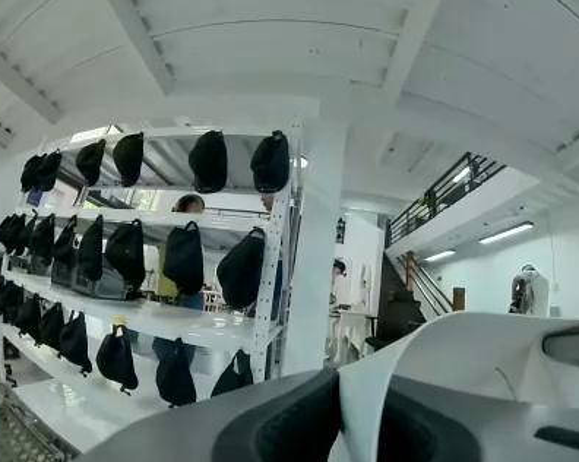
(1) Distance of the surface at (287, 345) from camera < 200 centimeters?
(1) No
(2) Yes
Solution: 2
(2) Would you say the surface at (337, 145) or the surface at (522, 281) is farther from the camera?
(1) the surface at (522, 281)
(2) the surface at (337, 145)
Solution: 1
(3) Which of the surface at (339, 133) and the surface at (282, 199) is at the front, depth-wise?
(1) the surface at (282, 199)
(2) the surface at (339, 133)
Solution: 1
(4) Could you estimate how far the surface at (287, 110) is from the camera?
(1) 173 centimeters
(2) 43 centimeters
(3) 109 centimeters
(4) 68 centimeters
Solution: 1
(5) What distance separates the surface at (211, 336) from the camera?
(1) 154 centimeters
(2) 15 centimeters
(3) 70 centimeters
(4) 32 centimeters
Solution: 3
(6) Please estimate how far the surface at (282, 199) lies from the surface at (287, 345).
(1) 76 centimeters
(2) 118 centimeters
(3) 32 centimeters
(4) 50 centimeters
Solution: 1
